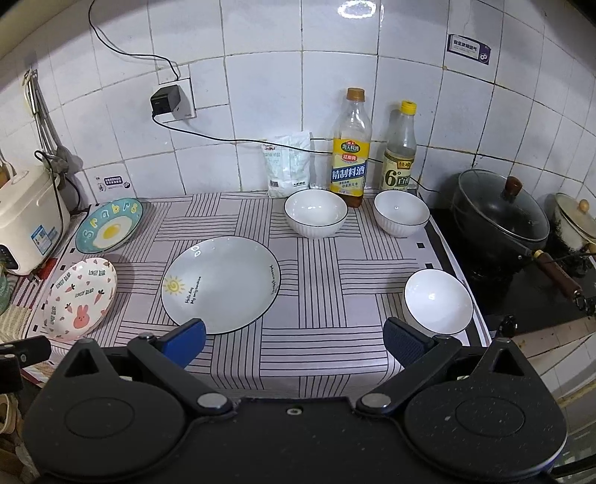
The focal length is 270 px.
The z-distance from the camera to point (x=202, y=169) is 61.4 centimeters.
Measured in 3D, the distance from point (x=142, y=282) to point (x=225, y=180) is 31.6 centimeters.
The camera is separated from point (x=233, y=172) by 62.7 centimeters.
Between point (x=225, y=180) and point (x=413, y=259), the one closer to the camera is point (x=413, y=259).
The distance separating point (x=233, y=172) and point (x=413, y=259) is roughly 44.4 centimeters.
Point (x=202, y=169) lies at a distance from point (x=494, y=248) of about 67.0 centimeters.
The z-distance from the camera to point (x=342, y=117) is 53.1 centimeters.
